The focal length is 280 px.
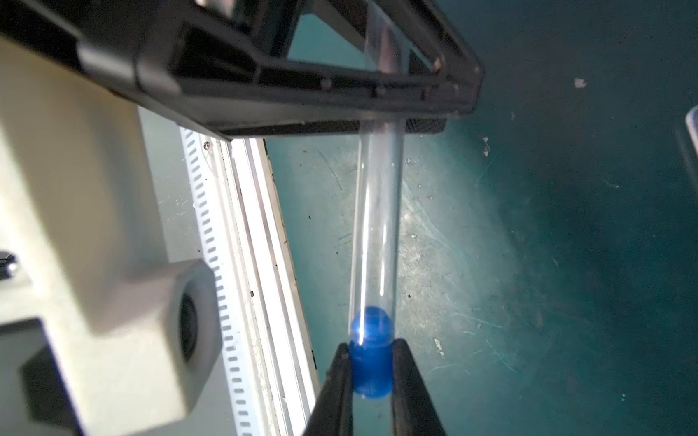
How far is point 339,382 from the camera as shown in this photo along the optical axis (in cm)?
8.1

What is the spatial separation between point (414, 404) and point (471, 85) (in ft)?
0.26

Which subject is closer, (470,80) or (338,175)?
(470,80)

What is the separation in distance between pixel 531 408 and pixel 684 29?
0.22 metres

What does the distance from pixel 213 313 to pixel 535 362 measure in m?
0.19

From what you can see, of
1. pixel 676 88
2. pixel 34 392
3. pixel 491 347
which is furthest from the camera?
pixel 491 347

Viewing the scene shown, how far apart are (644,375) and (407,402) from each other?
176 mm

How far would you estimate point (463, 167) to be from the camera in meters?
0.19

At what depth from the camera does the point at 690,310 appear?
0.447 ft

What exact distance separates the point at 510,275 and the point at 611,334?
2.28 inches

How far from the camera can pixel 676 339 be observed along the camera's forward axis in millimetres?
140

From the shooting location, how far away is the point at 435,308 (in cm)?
20.8

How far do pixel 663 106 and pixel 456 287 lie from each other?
151mm

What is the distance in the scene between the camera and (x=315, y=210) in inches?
10.42

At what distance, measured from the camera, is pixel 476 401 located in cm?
19.6

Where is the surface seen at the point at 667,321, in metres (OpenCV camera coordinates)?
(0.171, 0.052, 0.141)

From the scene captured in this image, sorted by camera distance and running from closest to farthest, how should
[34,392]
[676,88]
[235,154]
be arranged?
[34,392] < [676,88] < [235,154]

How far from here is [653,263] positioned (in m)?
0.14

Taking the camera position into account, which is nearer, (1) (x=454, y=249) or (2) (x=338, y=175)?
(1) (x=454, y=249)

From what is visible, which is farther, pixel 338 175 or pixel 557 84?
pixel 338 175

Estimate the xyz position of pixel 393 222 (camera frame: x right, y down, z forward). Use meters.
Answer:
(0.015, 0.001, 0.090)

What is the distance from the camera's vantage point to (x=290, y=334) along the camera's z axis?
0.942 ft

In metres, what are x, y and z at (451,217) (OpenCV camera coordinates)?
(0.075, -0.001, 0.198)
